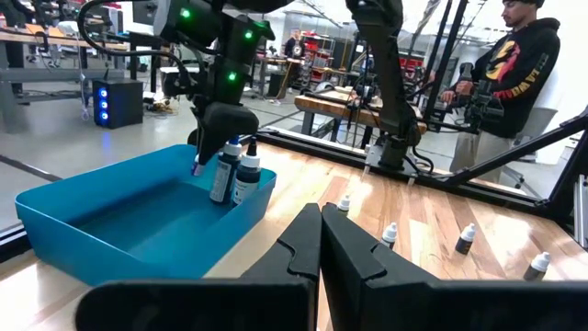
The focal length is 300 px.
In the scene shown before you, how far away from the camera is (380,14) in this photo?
0.511 meters

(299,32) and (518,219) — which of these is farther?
(299,32)

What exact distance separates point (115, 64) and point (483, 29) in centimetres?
474.7

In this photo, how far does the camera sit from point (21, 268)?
0.968 feet

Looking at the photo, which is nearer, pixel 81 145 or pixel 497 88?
pixel 497 88

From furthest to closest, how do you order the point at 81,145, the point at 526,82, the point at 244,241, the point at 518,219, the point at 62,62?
the point at 62,62, the point at 81,145, the point at 526,82, the point at 518,219, the point at 244,241

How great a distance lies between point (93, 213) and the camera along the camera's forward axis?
0.374 meters

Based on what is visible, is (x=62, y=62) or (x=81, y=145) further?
(x=62, y=62)

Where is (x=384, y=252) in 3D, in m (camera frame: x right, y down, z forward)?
(0.020, 0.019, 0.068)

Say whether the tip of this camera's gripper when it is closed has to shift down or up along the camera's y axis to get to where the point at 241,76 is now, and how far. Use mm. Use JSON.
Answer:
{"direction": "up", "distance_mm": 145}

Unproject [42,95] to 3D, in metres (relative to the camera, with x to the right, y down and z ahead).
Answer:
(-2.840, -0.815, 3.292)

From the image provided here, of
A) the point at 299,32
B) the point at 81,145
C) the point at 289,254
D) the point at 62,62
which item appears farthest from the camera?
the point at 299,32

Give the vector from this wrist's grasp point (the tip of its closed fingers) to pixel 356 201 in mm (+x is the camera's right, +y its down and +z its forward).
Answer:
(104, 46, 463)

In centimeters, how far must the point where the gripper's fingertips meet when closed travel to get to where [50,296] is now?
30.6

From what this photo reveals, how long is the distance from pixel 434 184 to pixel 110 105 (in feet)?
10.279

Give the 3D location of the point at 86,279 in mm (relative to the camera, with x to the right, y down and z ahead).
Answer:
(-206, 110, 289)

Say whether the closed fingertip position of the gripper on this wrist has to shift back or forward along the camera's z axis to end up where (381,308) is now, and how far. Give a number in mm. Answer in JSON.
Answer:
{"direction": "back", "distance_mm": 59}

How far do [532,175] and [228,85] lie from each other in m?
4.062

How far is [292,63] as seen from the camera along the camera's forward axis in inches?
176.83

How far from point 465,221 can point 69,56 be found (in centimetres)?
392.8

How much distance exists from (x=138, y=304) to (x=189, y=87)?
0.392m

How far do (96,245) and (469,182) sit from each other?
2.473 ft

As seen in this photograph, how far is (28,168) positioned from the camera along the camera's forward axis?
6.580 feet

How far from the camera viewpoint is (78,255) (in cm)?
27.8

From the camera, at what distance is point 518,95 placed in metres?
1.579

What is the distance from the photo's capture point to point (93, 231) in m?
0.355

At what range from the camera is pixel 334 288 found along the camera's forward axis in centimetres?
7.8
